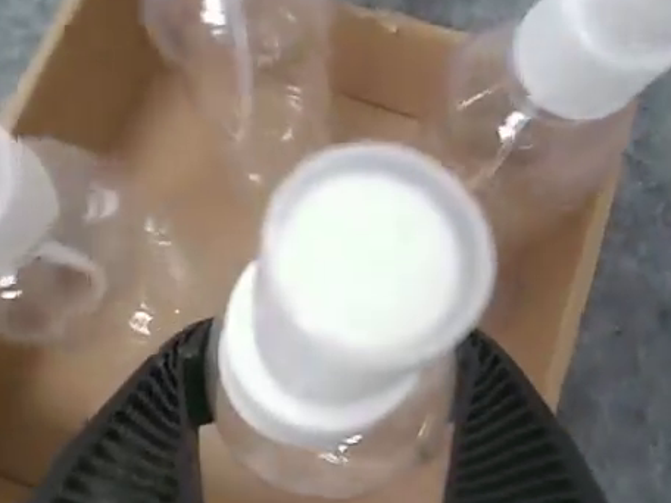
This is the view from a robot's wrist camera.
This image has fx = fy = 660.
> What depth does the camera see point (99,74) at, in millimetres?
202 millimetres
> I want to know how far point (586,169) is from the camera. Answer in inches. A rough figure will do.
6 inches
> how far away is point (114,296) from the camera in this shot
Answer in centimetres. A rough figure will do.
14 centimetres
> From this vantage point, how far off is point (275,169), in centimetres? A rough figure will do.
20 centimetres
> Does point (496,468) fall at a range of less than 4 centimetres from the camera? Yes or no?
no
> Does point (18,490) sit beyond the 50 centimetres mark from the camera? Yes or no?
no
